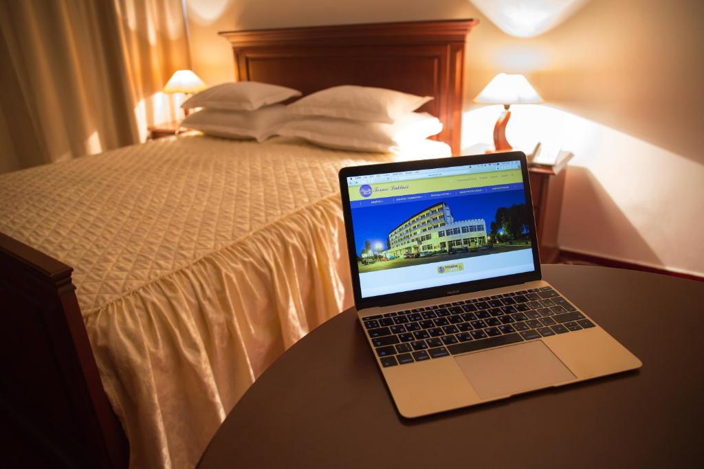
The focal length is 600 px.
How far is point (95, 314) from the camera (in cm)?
104.9
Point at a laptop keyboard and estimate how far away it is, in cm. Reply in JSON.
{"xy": [471, 325], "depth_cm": 82.9}
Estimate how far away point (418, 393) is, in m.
0.736
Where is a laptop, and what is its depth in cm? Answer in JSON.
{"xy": [462, 285], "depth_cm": 89.0}
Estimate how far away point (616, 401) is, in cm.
72.2
